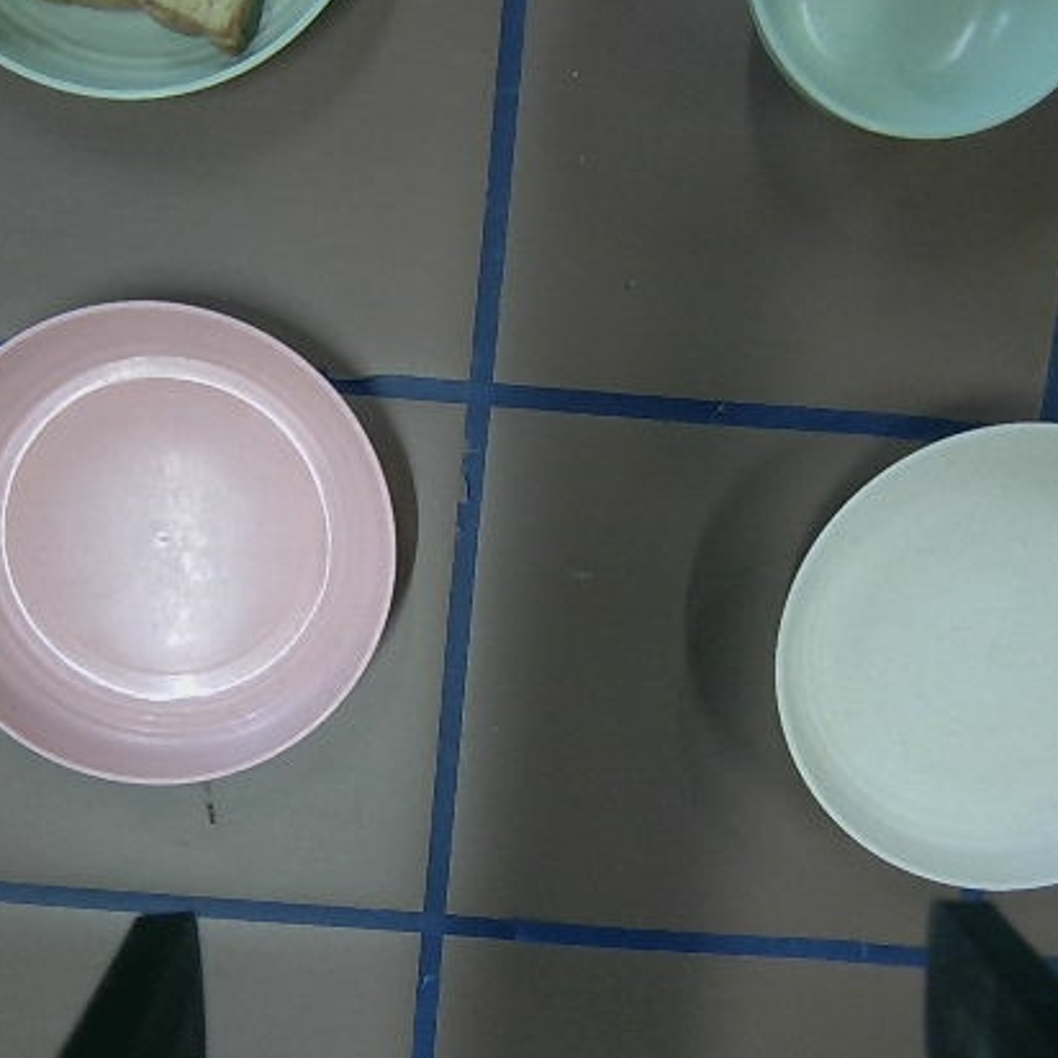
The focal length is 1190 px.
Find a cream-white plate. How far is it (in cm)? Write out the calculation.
Pixel: (1018, 653)
Edges: (1018, 424), (1018, 889)
Size in the image = 889 - 424 = 465 px
Actual size ≈ 20.0 cm
Depth = focal length · actual size / size in the image = 1190 · 20.0 / 465 = 51.2 cm
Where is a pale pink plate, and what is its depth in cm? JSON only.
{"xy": [152, 540], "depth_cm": 50.8}
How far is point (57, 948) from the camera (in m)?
0.540
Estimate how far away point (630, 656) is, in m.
0.521
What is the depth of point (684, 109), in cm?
48.6
